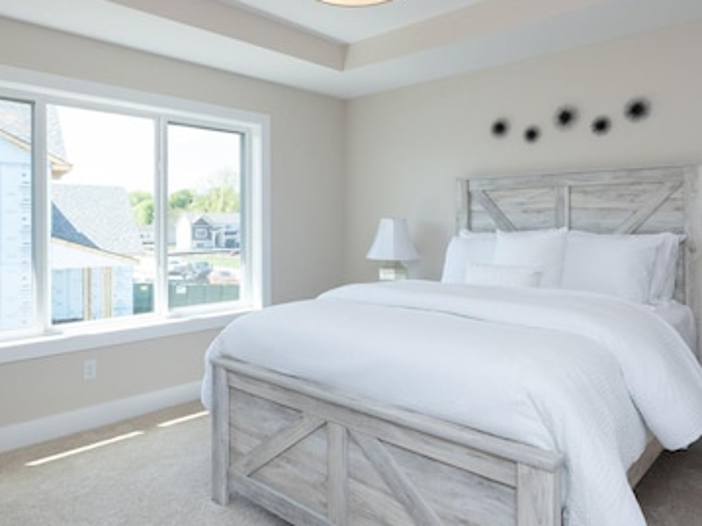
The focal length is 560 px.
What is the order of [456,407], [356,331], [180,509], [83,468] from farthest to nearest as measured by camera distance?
1. [83,468]
2. [180,509]
3. [356,331]
4. [456,407]

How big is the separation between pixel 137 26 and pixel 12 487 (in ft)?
8.26

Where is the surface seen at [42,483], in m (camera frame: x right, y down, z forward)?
(-1.50, 1.08, 2.82)

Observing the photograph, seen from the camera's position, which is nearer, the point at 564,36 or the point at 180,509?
the point at 180,509

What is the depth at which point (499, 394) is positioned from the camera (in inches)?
61.8

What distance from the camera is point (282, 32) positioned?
3.69m

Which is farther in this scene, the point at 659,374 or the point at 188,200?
the point at 188,200

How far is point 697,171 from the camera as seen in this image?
302 centimetres

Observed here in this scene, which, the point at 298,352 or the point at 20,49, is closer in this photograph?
the point at 298,352

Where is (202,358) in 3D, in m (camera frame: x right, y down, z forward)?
(-1.07, 0.69, 4.13)

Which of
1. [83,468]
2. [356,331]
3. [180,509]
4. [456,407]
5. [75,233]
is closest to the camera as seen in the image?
[456,407]

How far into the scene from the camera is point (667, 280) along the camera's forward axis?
118 inches

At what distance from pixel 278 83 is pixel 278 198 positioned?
3.03 feet

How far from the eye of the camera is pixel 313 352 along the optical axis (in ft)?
7.08

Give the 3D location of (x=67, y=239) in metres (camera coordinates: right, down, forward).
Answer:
(-1.79, -0.15, 3.63)

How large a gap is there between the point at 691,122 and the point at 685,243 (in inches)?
27.9

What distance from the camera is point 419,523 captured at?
176 centimetres

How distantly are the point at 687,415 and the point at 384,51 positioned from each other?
2937 millimetres

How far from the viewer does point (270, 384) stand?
227 cm

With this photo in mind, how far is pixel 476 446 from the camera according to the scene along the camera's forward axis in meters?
1.57

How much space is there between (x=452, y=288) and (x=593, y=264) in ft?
2.82

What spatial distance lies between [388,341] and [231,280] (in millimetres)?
2759

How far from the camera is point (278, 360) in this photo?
7.54 ft
